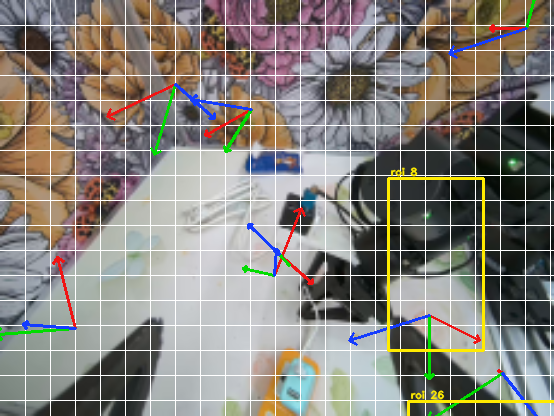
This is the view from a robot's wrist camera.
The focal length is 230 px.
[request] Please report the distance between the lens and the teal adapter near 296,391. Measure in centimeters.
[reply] 24 cm
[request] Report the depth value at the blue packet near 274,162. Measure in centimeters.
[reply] 56 cm
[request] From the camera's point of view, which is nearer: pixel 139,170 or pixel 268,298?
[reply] Pixel 268,298
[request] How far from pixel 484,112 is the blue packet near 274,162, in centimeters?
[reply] 49 cm
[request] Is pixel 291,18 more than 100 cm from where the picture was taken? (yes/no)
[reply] No
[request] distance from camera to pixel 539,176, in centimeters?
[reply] 16 cm
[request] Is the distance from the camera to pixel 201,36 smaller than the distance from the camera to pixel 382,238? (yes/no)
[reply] No
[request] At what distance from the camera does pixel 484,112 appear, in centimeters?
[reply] 52 cm
